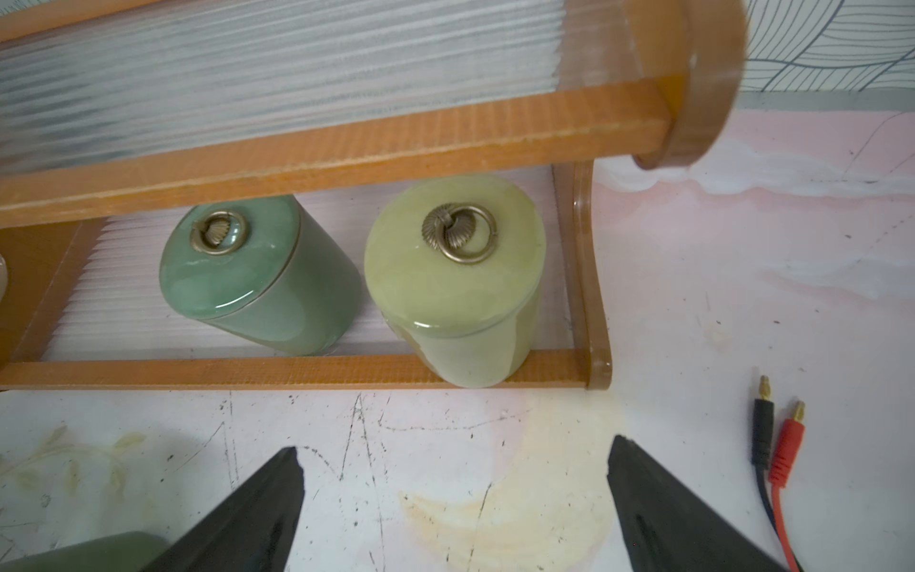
[INFO] gripper tip distance to the sage green canister at (255, 272): 12.4 centimetres
